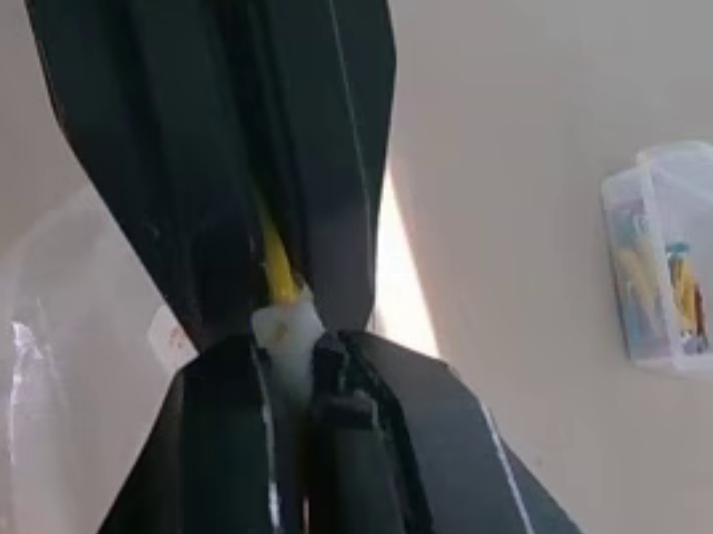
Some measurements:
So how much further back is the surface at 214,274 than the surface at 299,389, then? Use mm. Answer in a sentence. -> The depth of the surface at 214,274 exceeds that of the surface at 299,389 by 21 mm.
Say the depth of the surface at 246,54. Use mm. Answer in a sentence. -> The camera sees the surface at 246,54 at a depth of 107 mm.
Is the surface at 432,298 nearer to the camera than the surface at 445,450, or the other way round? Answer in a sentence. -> Of the surface at 445,450 and the surface at 432,298, nearest the camera position is the surface at 445,450.
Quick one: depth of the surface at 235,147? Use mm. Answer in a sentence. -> From the viewpoint of this photo, the surface at 235,147 is 107 mm away.
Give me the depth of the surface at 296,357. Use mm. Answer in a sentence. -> As far as I can tell, the surface at 296,357 is 89 mm from the camera.
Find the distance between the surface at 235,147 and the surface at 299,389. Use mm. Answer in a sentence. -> A string stretched from the surface at 235,147 to the surface at 299,389 would measure 31 mm.
